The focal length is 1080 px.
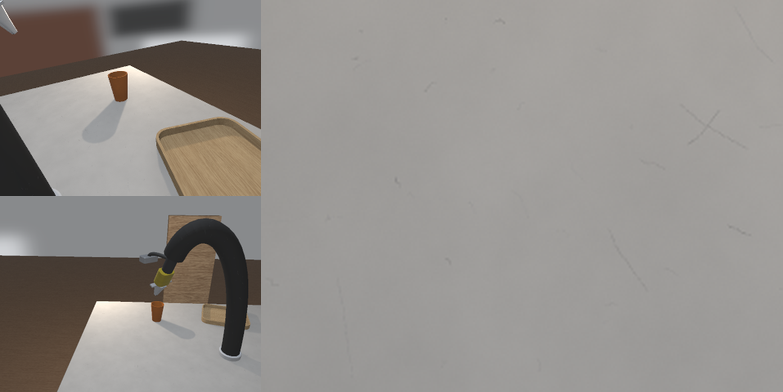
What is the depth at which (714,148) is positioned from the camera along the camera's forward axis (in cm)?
39.2

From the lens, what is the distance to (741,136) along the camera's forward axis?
1.282ft

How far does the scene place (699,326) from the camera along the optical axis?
0.39 meters

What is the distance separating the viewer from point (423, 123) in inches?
16.04

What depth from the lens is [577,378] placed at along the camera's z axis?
38.8 centimetres

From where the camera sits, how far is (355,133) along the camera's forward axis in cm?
41.0

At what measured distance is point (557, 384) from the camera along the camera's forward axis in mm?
389
